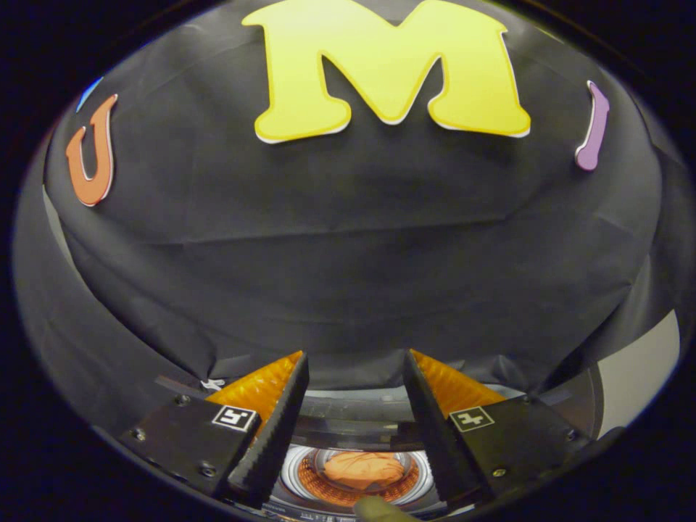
**Question:** Between the point at 317,133 and the point at 243,271, which is nearer the lens?
**Answer:** The point at 317,133.

**Question:** Which object, the point at 185,160 or the point at 502,221, has more distance to the camera?
**Answer:** The point at 502,221.

**Question:** What is the direct line distance between the point at 502,221 and the point at 243,271?
**Answer:** 20.1 in.

**Question:** Where along the depth axis is the point at 514,291, counting from the camera?
**Answer:** 20.1 in.

**Question:** Based on this photo, what's the distance between the point at 418,213 and the point at 185,160?
**Answer:** 15.2 in.

**Question:** What's the depth of the point at 257,192 in this frame?
**Answer:** 12.4 in.

**Question:** camera to the point at 418,213 distance pls
**Answer:** 13.6 in.

